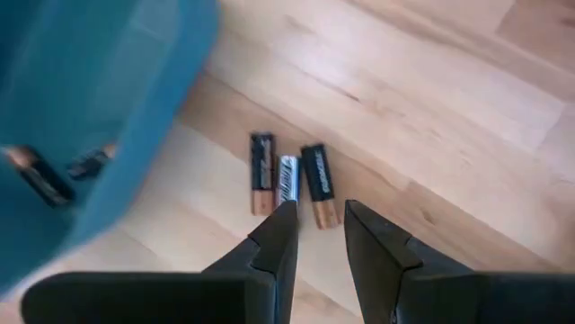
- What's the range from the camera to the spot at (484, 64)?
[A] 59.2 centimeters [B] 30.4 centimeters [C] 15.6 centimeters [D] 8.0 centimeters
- [C] 15.6 centimeters
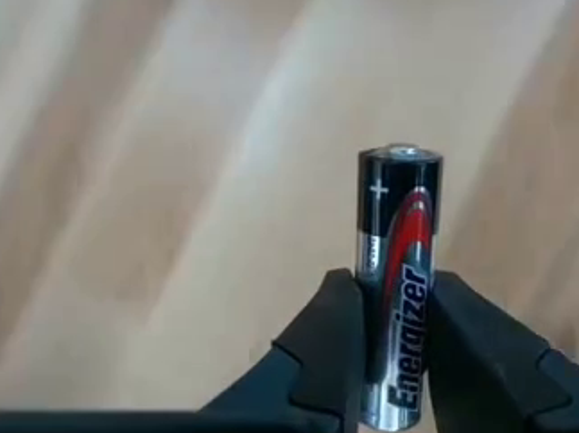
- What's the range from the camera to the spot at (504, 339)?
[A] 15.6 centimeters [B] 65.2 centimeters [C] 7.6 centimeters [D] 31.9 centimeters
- [C] 7.6 centimeters
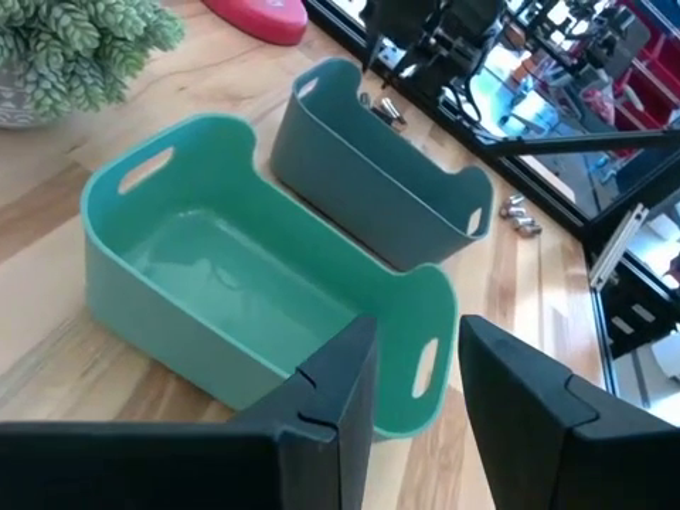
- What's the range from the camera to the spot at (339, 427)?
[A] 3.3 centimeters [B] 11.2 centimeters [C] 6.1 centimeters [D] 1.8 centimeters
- [C] 6.1 centimeters
